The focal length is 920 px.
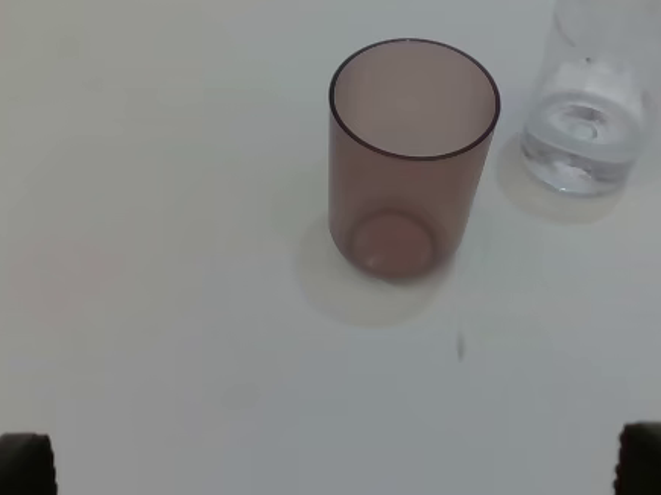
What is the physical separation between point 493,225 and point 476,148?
0.343 feet

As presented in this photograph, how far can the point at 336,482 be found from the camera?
0.358 metres

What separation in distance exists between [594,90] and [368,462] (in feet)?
0.627

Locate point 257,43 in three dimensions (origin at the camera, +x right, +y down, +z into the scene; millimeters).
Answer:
(-41, -116, 521)

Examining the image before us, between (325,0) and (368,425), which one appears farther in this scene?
(325,0)

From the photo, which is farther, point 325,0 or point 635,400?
point 325,0

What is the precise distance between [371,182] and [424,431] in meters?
0.102

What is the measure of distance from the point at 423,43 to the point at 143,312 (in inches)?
6.53

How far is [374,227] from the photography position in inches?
15.12

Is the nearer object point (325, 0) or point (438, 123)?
point (438, 123)

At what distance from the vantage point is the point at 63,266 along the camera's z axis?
0.418 meters

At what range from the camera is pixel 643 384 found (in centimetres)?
39.0

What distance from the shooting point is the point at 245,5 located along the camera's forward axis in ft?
1.779

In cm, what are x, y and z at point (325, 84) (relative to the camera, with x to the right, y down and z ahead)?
(-0.2, -8.9, 50.1)

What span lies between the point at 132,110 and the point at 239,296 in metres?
0.135

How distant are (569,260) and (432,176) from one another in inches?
4.56

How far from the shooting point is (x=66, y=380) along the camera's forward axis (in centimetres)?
38.2

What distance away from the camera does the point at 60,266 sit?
418 mm

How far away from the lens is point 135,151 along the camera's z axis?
46.5 cm

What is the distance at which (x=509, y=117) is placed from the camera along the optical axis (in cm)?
48.9

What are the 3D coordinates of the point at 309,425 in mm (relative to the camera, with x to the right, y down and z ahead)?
(-9, 71, 372)
